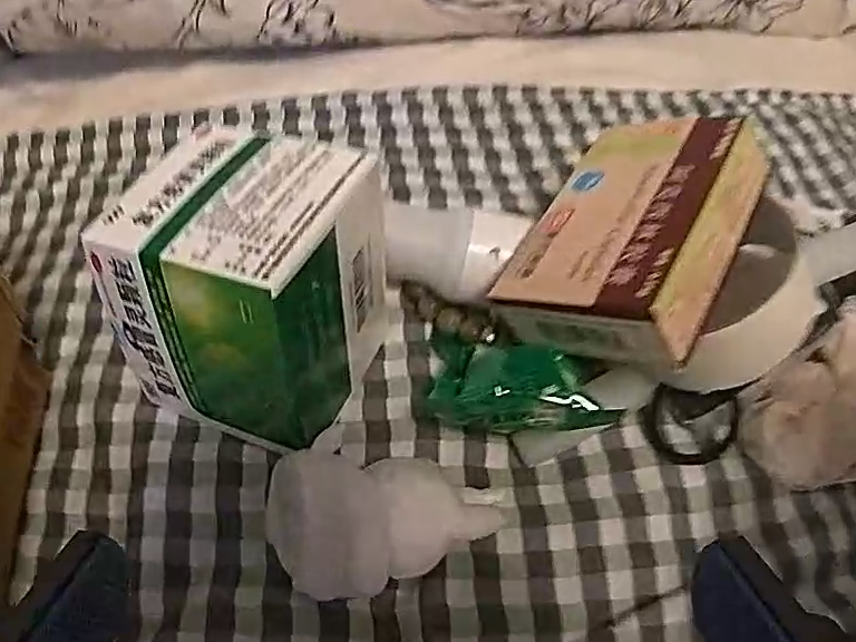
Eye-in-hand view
(1) Suppose the picture is reflected across a vertical line. Would the green packet at (511, 389) then sit to the left or right of the white figurine at (369, 518)?
Solution: left
(2) Rotating the picture 90 degrees counterclockwise, which would sit farther left, the beige cloth wad at (838, 406) or the white figurine at (369, 518)?
Solution: the beige cloth wad
(3) If this photo is mirrored horizontally, which side of the green packet at (511, 389) will the white figurine at (369, 518) be on, left or right?
Solution: right
(4) Reading the picture as a north-up map, is the white figurine at (369, 518) further north than the green packet at (511, 389)?
Solution: no
